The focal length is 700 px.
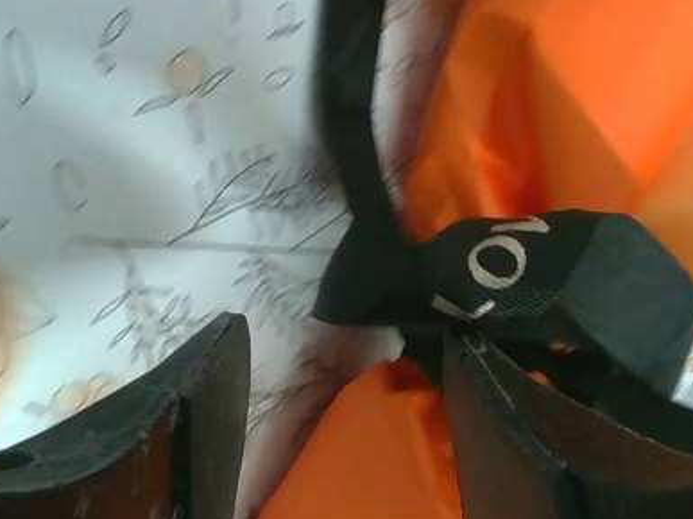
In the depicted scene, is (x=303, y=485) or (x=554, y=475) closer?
(x=554, y=475)

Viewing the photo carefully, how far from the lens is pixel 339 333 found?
0.730 feet

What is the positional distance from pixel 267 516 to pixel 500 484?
0.135m

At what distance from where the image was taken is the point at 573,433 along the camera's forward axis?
8.4 cm

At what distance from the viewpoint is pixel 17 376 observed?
0.144 metres

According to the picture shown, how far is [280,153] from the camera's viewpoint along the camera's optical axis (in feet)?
0.572

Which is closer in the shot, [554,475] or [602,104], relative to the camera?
[554,475]

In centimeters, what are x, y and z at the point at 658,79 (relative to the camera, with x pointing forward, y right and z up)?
(16.4, 7.3, 4.2)

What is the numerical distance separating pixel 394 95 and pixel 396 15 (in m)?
0.022

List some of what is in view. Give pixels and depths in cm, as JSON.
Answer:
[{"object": "knot", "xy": [391, 281], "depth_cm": 17.1}]

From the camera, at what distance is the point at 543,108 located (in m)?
0.169

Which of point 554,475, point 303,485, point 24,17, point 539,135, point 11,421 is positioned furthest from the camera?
point 303,485

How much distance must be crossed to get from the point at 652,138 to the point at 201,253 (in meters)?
0.112

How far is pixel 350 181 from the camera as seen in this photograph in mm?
195

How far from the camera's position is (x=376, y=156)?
19.8 cm

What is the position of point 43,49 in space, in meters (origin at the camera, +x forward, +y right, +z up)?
(0.122, -0.054, 0.037)

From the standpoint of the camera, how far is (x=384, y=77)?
0.192 m

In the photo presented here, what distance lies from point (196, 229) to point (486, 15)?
0.086 metres
